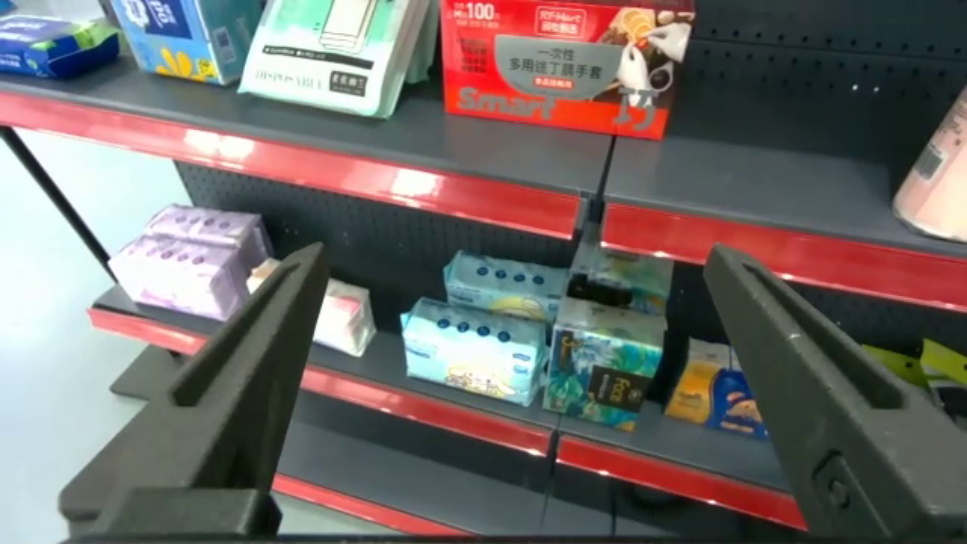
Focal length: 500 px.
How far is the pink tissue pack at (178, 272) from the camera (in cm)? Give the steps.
Real size ≈ 11.1 cm
Opposite edges: (173, 308), (184, 241)
Size in pixels = √((184 − 173)² + (308 − 241)²) = 68 px
Depth = focal length × real size / size in pixels = 500 × 11.1 / 68 = 81.6 cm
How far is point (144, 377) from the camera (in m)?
1.253
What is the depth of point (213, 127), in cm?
50.4
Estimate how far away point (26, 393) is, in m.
1.263
